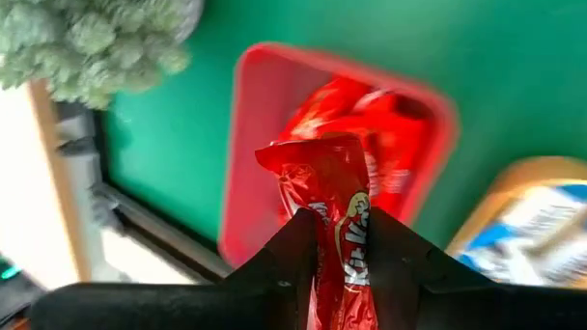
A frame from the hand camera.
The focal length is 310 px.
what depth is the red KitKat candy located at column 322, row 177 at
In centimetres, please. 9.9 cm
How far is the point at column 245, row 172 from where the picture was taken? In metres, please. 0.244 m
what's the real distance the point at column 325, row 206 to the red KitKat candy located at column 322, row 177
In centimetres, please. 1.0 cm
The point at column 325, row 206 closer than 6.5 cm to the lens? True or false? false
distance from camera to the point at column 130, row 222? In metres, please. 0.435 m
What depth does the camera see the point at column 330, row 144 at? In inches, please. 4.0 in
